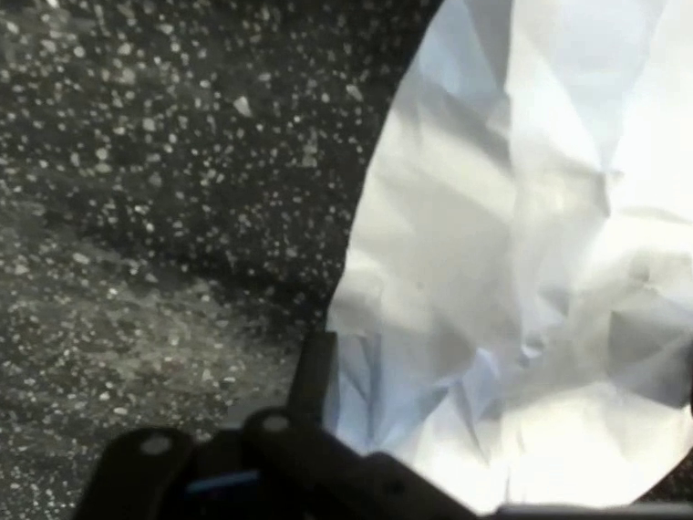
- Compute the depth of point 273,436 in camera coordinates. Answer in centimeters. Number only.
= 11.1
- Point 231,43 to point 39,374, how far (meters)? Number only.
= 0.122
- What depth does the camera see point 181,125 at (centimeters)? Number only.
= 15.4
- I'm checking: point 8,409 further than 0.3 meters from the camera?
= No
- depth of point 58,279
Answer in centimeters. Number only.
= 18.4
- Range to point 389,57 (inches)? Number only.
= 5.5
